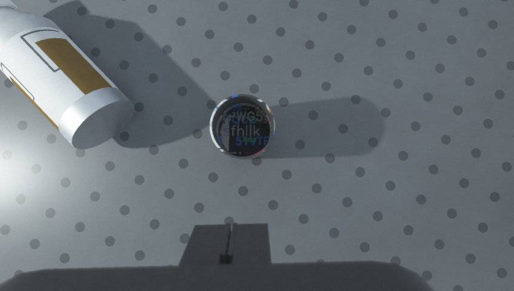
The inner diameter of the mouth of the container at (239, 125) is 45 mm.
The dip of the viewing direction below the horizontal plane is 86°.
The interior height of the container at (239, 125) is 46 mm.
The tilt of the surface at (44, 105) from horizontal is 34°.
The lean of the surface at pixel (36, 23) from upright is 41°.
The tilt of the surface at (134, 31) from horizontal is 0°.
